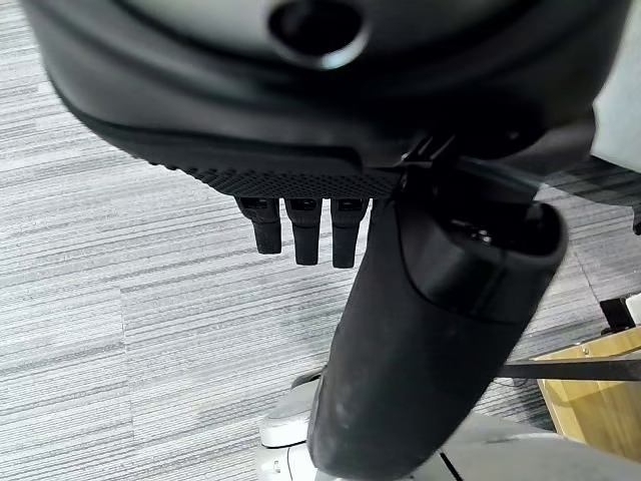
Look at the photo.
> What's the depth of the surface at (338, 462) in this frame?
About 9.9 cm.
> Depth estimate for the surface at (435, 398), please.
About 6.5 cm.
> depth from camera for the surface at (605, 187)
About 68.9 cm.
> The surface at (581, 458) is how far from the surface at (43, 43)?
About 17.4 cm.
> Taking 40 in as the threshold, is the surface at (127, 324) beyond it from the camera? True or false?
False.
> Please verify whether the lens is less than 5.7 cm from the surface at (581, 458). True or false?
False.
